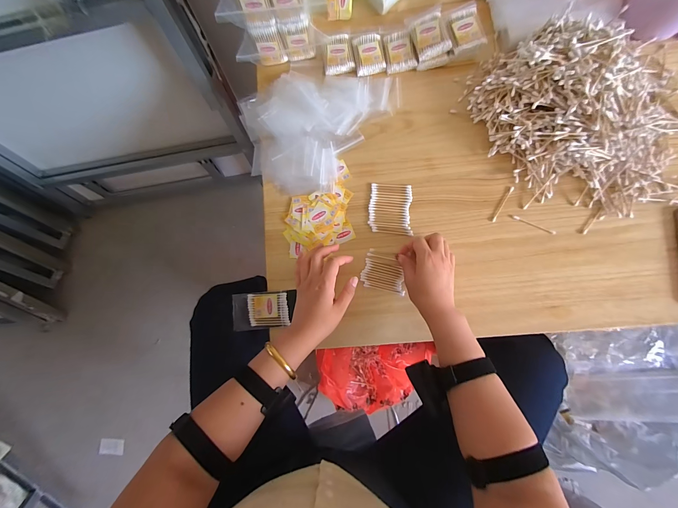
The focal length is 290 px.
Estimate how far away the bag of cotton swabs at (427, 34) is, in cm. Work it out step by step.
Opposite edges: (419, 14), (435, 62)
Actual span: about 9.3 cm
Apparent span = sqrt((435 - 419)^2 + (62 - 14)^2) = 51 px
Distance = focal length * actual span / apparent span = 290 * 9.3 / 51 = 52.9 cm
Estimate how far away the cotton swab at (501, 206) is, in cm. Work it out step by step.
Opposite edges: (512, 185), (491, 221)
Actual span: about 7.3 cm
Apparent span = sqrt((512 - 491)^2 + (221 - 185)^2) = 42 px
Distance = focal length * actual span / apparent span = 290 * 7.3 / 42 = 50.4 cm
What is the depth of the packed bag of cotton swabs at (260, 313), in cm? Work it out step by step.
Opposite edges: (232, 313), (294, 308)
Actual span: about 11.3 cm
Apparent span = sqrt((294 - 232)^2 + (313 - 308)^2) = 62 px
Distance = focal length * actual span / apparent span = 290 * 11.3 / 62 = 52.9 cm
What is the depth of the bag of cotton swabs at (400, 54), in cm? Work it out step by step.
Opposite edges: (395, 31), (403, 72)
Actual span: about 7.9 cm
Apparent span = sqrt((403 - 395)^2 + (72 - 31)^2) = 42 px
Distance = focal length * actual span / apparent span = 290 * 7.9 / 42 = 54.5 cm
